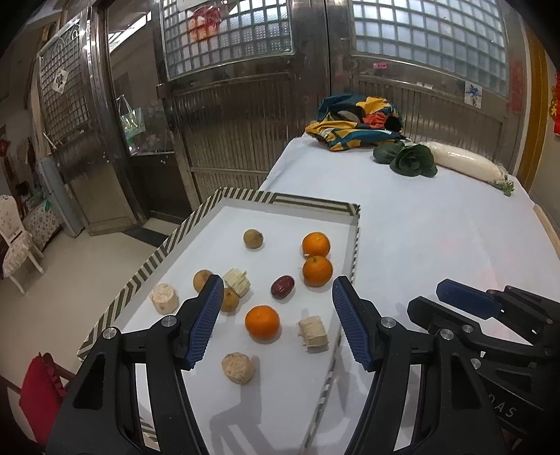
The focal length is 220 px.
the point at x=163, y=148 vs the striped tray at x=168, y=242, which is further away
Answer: point at x=163, y=148
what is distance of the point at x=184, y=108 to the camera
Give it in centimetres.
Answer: 85.5
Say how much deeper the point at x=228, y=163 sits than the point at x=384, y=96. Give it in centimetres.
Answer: 43.2
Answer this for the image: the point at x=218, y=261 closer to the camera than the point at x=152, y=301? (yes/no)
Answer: No
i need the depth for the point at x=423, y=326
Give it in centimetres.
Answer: 10.5
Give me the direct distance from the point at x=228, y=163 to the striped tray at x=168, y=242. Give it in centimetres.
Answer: 81.8
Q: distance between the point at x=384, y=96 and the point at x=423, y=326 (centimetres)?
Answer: 73.5
